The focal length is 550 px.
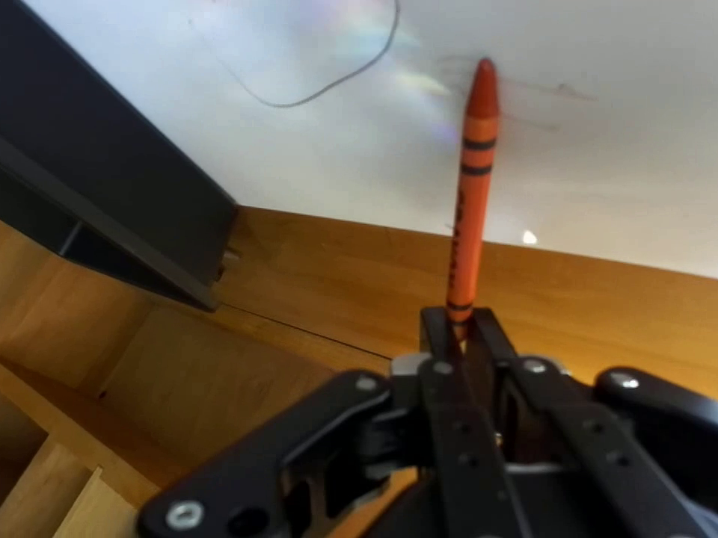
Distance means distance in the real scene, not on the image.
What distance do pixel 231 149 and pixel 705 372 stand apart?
192 millimetres

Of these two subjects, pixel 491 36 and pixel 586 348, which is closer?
pixel 491 36

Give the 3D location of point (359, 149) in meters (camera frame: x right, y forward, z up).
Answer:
(0.000, 0.170, 0.037)

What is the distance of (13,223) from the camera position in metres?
0.327

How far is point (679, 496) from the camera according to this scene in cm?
7.7

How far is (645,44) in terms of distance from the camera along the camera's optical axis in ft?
0.317

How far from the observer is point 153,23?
0.528ft

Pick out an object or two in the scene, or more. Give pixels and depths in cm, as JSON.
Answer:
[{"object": "orange crayon", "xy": [473, 202], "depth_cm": 13.5}]

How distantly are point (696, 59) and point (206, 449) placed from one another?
1.676ft

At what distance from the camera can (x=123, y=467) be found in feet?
1.157

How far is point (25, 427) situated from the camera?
567 millimetres

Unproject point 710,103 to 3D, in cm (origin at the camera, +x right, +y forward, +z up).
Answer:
(6.4, 10.1, 3.0)

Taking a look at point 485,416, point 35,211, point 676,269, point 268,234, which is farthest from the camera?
point 35,211

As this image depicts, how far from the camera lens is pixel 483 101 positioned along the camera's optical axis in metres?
0.121

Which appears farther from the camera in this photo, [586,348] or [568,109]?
[586,348]

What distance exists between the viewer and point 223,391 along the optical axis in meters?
0.542

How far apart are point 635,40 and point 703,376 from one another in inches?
5.86

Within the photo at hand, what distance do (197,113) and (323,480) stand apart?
146mm
